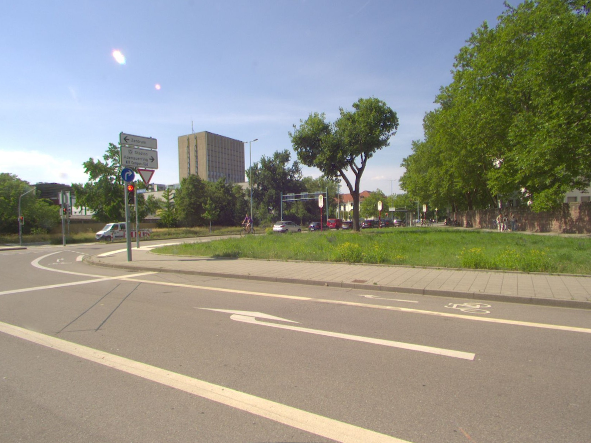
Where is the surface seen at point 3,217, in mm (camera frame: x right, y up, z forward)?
(-37814, 479, 46119)

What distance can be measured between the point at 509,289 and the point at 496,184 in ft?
88.9

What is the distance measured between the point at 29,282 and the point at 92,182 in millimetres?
50930

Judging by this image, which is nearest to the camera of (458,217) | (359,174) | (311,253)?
(311,253)

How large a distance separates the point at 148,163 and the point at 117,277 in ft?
19.9

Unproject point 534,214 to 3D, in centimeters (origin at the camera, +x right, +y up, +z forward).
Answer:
(2162, 60, 3339)

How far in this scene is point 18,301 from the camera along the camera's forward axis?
24.7 feet

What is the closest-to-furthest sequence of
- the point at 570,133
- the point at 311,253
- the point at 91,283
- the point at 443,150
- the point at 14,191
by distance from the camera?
the point at 91,283 → the point at 311,253 → the point at 570,133 → the point at 443,150 → the point at 14,191

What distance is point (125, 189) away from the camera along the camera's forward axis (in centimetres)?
5811

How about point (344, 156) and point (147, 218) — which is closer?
point (344, 156)

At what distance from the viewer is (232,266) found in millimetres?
12734

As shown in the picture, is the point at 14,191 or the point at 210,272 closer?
the point at 210,272

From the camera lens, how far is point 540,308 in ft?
22.5

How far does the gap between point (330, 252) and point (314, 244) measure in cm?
357

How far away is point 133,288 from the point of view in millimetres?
9158

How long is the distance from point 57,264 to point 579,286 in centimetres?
1814

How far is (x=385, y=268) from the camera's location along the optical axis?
1131cm

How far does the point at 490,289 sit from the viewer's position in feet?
26.4

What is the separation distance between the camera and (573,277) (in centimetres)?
907

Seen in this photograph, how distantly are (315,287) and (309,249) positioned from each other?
18.3 ft

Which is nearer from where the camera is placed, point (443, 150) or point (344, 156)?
point (344, 156)

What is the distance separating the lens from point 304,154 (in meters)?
28.8

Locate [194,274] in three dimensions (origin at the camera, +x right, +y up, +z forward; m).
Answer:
(-3.35, -1.70, 11.93)
